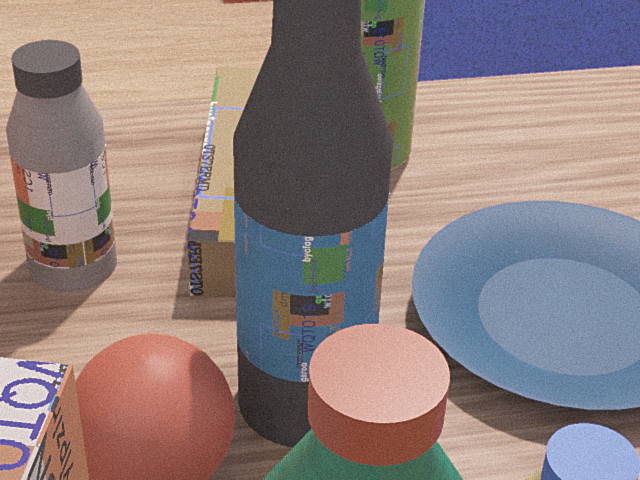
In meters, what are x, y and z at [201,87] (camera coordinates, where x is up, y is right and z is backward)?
(0.298, -0.232, -2.282)

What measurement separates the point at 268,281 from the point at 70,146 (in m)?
0.135

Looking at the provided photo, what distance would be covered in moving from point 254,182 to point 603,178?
12.02 inches

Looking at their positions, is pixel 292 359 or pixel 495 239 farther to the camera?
pixel 495 239

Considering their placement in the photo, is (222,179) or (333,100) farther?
(222,179)

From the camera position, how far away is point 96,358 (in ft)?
1.492

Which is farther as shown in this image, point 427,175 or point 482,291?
point 427,175

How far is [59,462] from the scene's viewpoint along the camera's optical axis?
0.300 meters

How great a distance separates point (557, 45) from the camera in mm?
2140

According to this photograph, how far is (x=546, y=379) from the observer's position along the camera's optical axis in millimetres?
521

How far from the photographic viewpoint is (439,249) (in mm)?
585

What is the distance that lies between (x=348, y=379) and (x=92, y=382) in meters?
0.219

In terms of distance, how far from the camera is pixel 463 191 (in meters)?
0.651

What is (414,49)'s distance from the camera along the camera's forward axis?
24.44 inches

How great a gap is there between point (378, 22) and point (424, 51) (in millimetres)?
1526

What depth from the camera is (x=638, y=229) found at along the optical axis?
0.602 meters

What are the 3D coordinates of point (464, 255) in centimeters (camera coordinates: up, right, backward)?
(-0.8, 7.3, -58.8)
